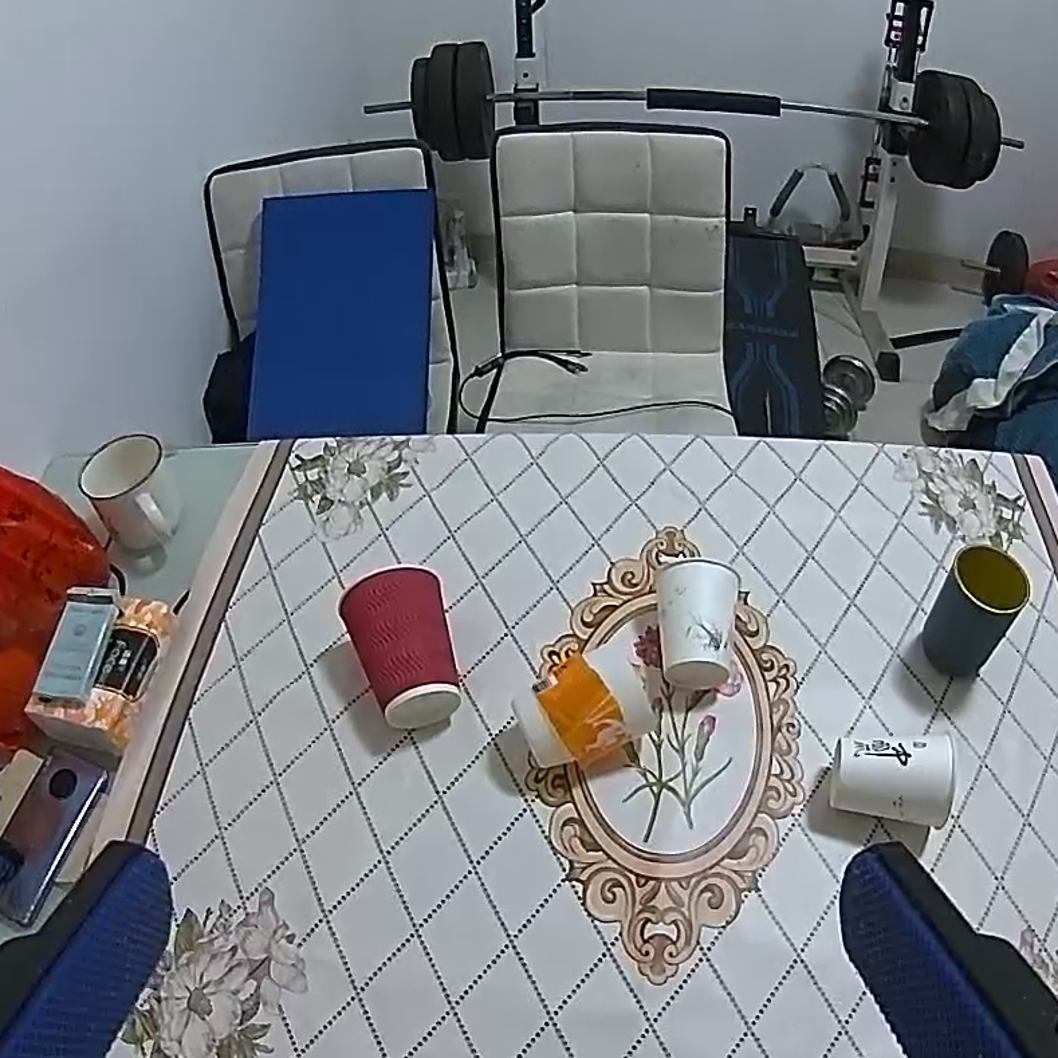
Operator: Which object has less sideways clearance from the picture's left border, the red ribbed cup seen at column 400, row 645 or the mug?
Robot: The mug.
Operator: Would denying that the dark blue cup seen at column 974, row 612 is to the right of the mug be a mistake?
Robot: Yes.
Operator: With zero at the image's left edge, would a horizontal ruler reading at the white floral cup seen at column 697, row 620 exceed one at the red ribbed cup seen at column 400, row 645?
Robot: Yes.
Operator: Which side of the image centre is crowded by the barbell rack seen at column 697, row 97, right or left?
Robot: Right.
